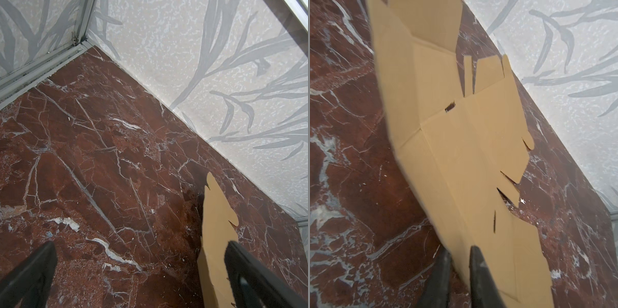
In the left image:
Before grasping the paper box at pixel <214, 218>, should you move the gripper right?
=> yes
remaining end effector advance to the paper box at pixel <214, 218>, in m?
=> ~0.287 m
